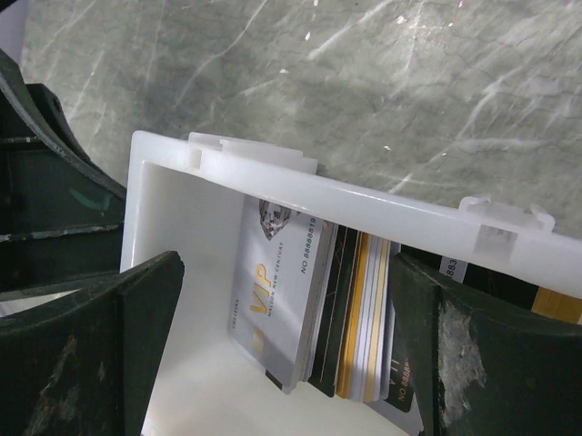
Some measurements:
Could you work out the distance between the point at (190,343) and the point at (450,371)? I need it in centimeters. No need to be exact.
It's about 12 cm.
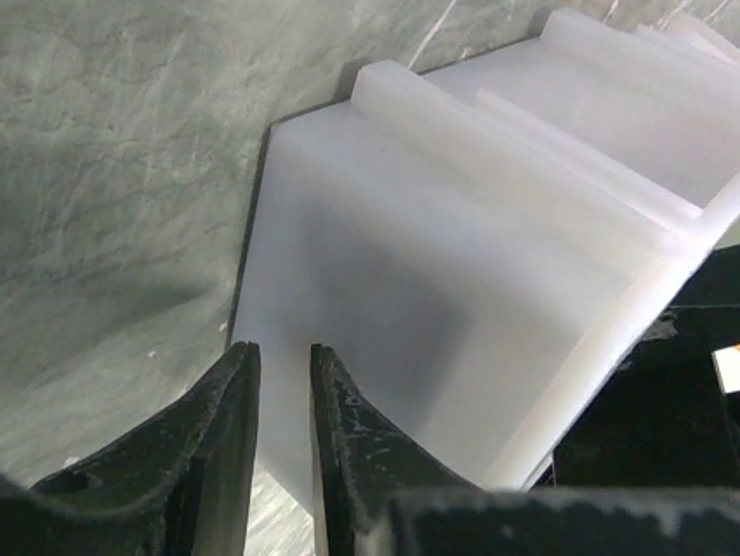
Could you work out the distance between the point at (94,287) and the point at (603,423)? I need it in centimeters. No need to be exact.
It's about 15 cm.
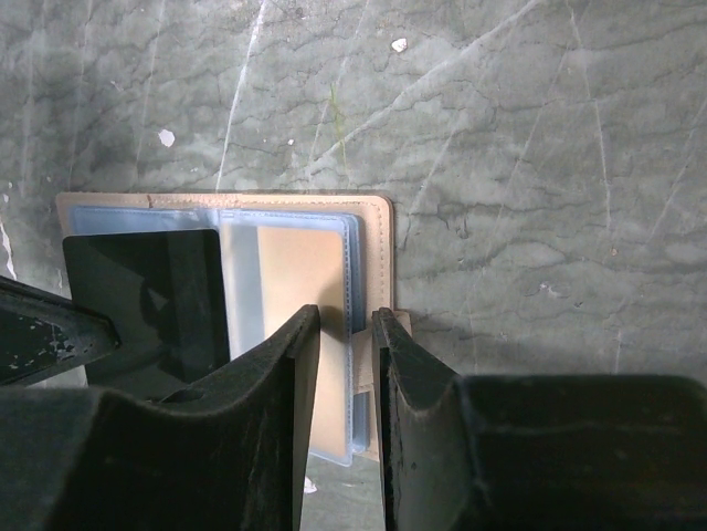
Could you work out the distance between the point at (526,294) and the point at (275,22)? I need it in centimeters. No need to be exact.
It's about 12 cm.
